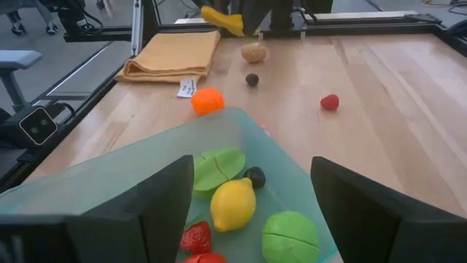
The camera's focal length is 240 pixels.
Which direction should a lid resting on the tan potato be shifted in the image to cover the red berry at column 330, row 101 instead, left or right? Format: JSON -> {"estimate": "right"}
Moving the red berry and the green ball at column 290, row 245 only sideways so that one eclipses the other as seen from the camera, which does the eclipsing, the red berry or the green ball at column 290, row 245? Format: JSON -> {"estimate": "the green ball"}
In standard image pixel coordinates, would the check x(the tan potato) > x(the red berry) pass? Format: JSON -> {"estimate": "no"}
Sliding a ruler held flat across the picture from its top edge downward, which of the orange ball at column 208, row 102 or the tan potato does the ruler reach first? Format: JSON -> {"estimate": "the tan potato"}
